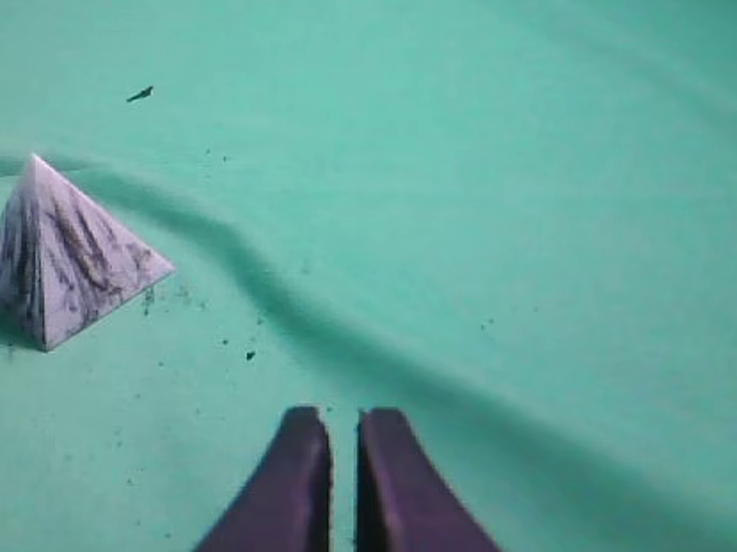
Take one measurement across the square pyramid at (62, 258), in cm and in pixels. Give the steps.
Real size ≈ 5.6 cm
Opposite edges: (9, 324), (104, 209)
Apparent size = √((104 − 9)² + (324 − 209)²) = 149 px
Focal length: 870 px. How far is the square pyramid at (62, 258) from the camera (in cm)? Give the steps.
Depth = focal length × real size ÷ apparent size = 870 × 5.6 ÷ 149 = 32.7 cm
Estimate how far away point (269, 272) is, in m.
0.350
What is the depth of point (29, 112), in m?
0.459
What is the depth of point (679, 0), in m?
0.544
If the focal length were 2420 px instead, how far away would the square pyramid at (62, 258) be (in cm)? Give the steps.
Depth = focal length × real size ÷ apparent size = 2420 × 5.6 ÷ 149 = 91.0 cm
